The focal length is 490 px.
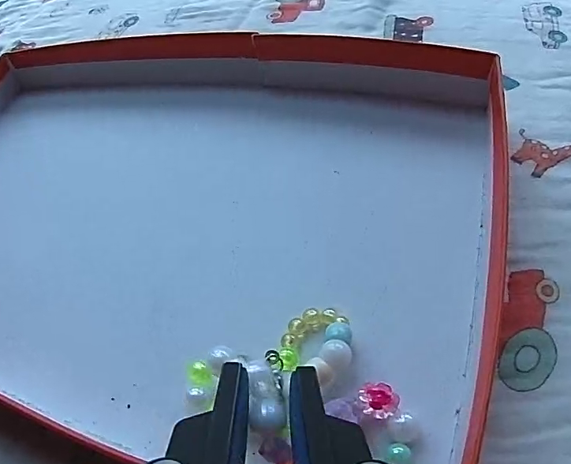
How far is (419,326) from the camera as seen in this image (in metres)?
0.154

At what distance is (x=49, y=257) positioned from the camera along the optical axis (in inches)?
7.75

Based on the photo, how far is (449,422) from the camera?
0.133m

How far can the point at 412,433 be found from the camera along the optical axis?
127mm

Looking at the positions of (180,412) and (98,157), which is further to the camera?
(98,157)

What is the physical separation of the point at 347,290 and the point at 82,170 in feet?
0.478

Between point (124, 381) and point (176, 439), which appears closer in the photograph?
point (176, 439)

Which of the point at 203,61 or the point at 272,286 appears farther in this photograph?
the point at 203,61

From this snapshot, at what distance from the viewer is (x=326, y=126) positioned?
0.216 meters

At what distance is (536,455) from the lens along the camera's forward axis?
0.125 metres

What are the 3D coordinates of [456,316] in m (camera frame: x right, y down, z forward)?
(0.057, 0.028, 0.154)

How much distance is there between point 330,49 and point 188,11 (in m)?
0.137

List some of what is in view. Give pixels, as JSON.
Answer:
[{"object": "colourful bead bracelet", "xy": [326, 336]}]

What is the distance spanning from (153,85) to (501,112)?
18.4 cm

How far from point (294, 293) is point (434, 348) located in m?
0.052

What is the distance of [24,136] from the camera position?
25.5cm

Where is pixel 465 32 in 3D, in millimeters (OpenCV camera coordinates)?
(104, -115, 249)

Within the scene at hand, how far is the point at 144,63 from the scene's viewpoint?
252 mm
